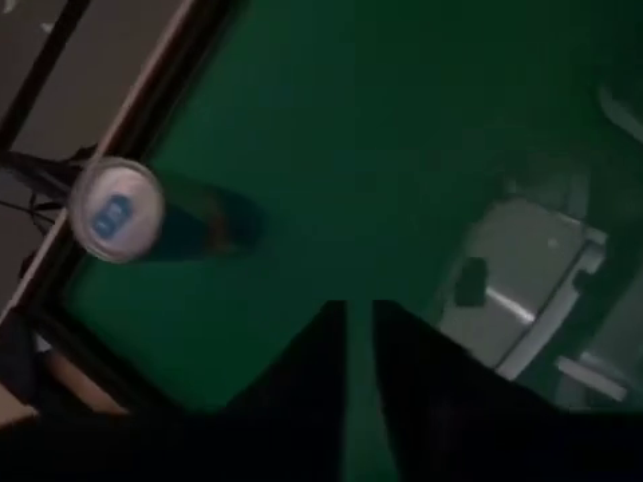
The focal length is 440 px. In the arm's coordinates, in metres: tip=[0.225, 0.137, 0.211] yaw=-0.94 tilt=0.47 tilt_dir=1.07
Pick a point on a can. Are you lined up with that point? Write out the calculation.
Can: pixel (144, 216)
Spot straight below the gripper: (391, 292)
Error right in the picture ≈ -0.111 m
Error up in the picture ≈ 0.040 m
Picture right, in the arm's axes = (cos(yaw), sin(yaw)) = (cos(-0.94), sin(-0.94)) = (0.590, -0.808)
Picture up, in the arm's axes = (-sin(yaw), cos(yaw)) = (0.808, 0.590)
Move = error right × picture right + error up × picture up = -0.111 × (0.590, -0.808) + 0.040 × (0.808, 0.590) = (-0.033, 0.113) m
New position = tip + move = (0.225, 0.137) + (-0.033, 0.113) = (0.192, 0.250) m
Length of the move = √((-0.033)² + 0.113²) = 0.118 m
Lined up (within 0.02 m)? 0.118 ≥ 0.02, so no
